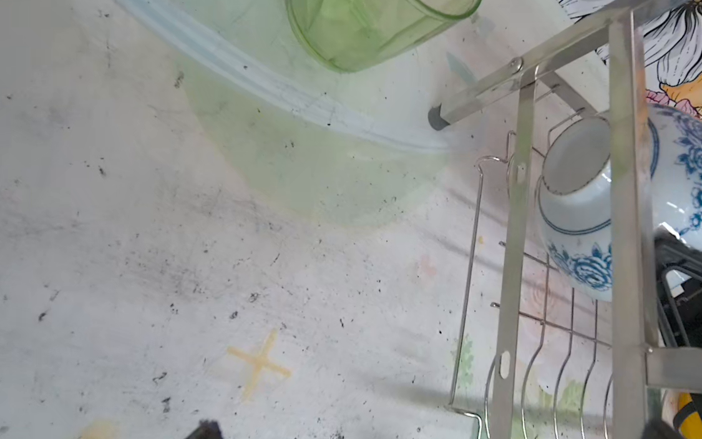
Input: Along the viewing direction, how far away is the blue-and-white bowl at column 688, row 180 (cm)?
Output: about 17.8 centimetres
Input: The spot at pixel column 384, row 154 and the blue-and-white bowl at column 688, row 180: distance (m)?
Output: about 0.175 metres
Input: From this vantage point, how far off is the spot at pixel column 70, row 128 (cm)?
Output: about 19.4 centimetres
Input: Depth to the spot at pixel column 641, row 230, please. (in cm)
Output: about 14.2 centimetres
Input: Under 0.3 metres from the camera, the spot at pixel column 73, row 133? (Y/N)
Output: Y
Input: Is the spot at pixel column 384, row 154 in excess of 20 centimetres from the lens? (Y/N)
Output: Y
